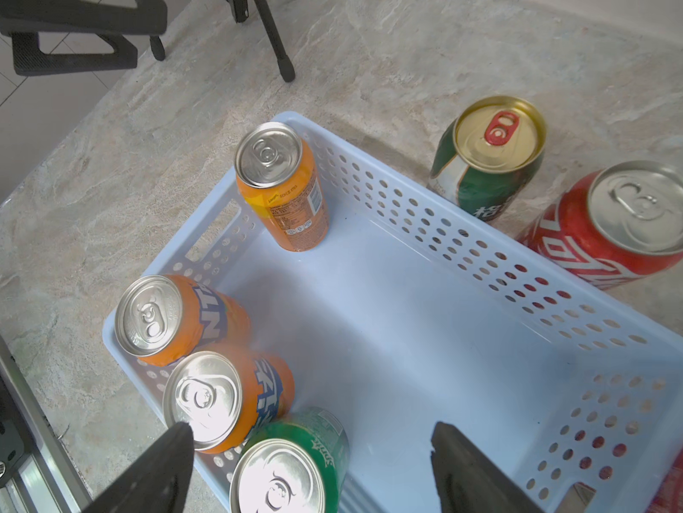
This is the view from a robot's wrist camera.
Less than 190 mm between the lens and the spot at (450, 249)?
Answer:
nope
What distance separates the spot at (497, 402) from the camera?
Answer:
251 mm
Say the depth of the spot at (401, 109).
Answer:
367 mm
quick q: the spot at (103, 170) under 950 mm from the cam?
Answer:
yep
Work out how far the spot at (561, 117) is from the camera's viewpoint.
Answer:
337 mm
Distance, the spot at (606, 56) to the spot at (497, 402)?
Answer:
365 mm
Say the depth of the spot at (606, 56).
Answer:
355 mm
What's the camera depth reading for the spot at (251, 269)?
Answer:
317 mm
